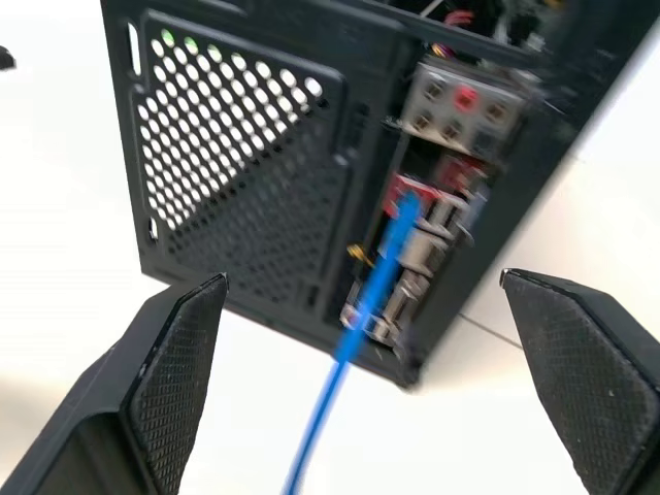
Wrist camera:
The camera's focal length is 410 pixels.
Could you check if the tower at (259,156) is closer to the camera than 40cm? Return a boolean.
True

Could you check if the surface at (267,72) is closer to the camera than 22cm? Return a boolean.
True

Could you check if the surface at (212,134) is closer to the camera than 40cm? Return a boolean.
True

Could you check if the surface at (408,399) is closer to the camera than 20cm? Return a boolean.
False

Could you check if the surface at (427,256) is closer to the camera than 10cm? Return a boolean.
False

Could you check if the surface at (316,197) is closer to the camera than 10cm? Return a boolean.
False

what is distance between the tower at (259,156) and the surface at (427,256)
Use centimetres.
8.9cm

